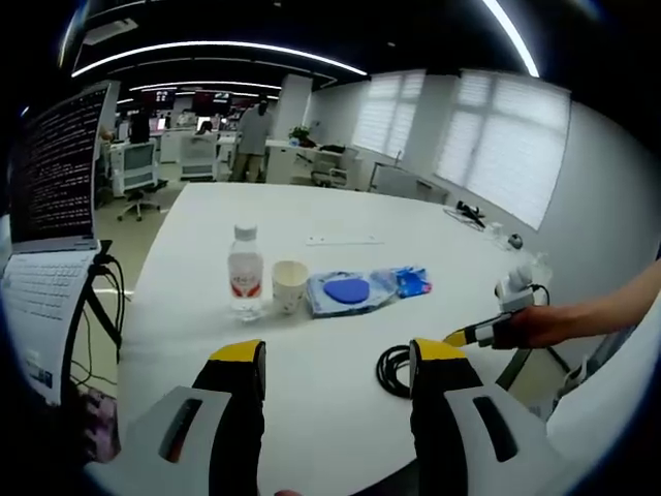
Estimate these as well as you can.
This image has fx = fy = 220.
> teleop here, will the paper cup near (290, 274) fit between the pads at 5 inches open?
Yes.
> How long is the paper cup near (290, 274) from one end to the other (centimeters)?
9.8 centimeters.
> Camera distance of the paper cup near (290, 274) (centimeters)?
38.1 centimeters.
